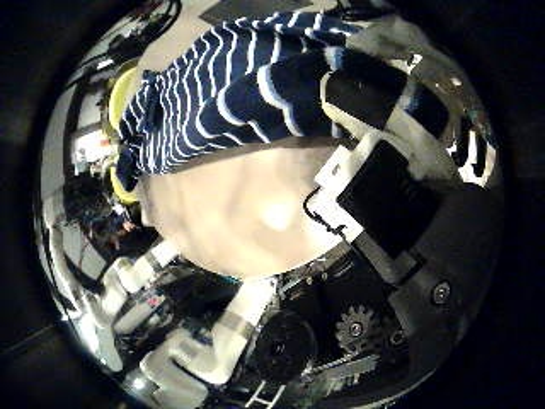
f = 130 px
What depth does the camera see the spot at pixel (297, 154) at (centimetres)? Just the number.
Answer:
12.9
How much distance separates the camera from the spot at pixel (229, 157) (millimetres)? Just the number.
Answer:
163
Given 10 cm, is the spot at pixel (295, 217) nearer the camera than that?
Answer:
No
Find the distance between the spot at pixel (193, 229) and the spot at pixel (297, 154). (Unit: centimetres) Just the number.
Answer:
27.3
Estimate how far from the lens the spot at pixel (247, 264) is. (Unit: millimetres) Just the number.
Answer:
235
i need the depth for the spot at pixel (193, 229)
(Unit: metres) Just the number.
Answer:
0.269
